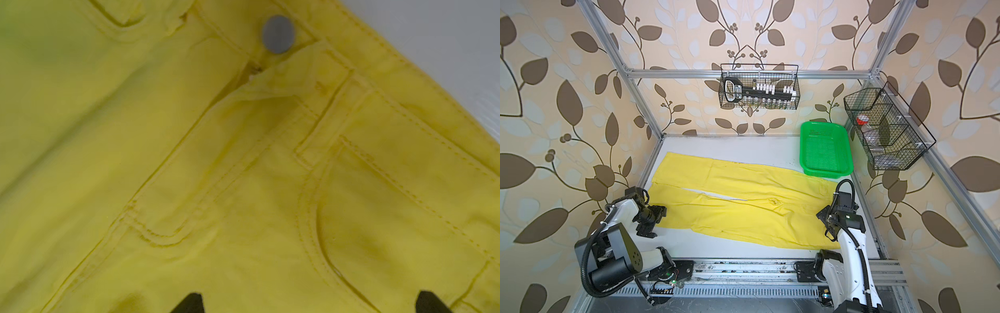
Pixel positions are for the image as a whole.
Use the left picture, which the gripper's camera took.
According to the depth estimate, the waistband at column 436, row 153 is 124 mm from the camera.
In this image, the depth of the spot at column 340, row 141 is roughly 140 mm.
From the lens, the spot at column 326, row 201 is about 147 mm away.
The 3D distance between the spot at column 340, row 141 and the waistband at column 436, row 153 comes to 50 mm.
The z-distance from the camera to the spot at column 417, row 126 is 126 mm.
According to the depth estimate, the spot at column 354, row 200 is 142 mm from the camera.
